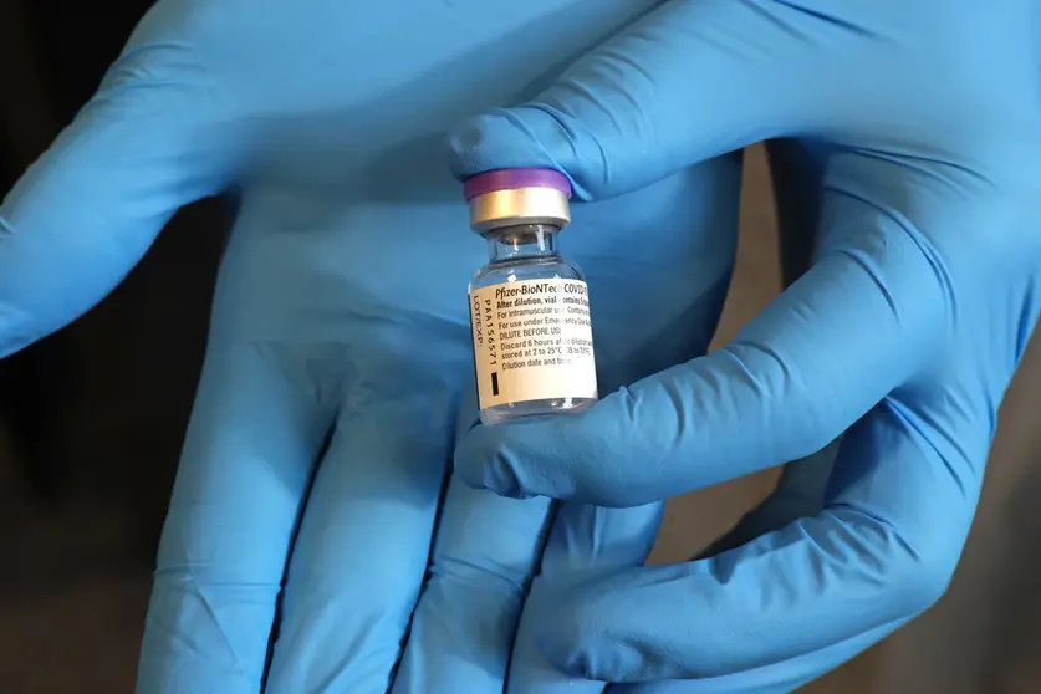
- Could you estimate how far the purple vial cap is from the camera? A rough figure will do.
- 176 mm
- Please estimate the real-world length of the purple vial cap, taking its longest visible dimension. A rough figure will do.
- 14 mm
- distance from the gold aluminum seal at x=519, y=208 to the purple vial cap at x=515, y=182? A rough figure will do.
- 4 mm
- What's the grasp width for the small glass vial at x=529, y=301? A rough figure will do.
- 15 mm
- Need to know how long the gold aluminum seal is before moving on. A rough figure will do.
- 13 mm
